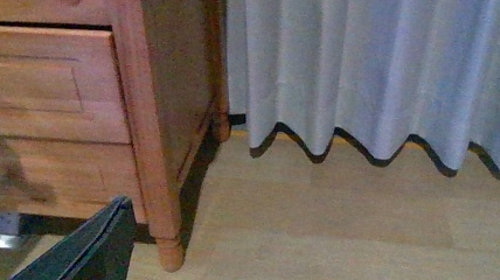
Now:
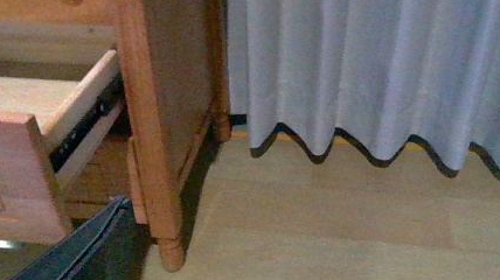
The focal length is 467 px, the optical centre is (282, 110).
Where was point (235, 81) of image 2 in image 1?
[234, 80]
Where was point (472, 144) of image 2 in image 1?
[471, 143]
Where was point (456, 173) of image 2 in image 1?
[455, 172]
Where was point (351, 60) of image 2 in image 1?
[350, 59]
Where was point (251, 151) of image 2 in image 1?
[250, 150]
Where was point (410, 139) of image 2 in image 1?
[409, 138]
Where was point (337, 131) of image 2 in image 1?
[336, 130]
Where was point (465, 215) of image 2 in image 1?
[464, 214]
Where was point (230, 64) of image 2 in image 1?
[229, 64]
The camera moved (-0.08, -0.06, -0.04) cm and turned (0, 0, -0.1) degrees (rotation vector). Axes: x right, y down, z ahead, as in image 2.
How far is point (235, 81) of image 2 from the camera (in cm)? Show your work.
Match in image 1: (234, 80)
Lens distortion: small
With the camera's turn undone = (234, 80) rotated by (0, 0, 0.1) degrees = (234, 80)
Disparity in x = 234 - 235 = -1 px, too small to triangulate
Depth ≈ 95.8 cm
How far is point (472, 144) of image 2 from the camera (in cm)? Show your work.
Match in image 1: (471, 143)
Lens distortion: small
With the camera's turn undone = (471, 143) rotated by (0, 0, 0.1) degrees = (471, 143)
Disparity in x = 471 - 472 = -1 px, too small to triangulate
Depth ≈ 102.9 cm
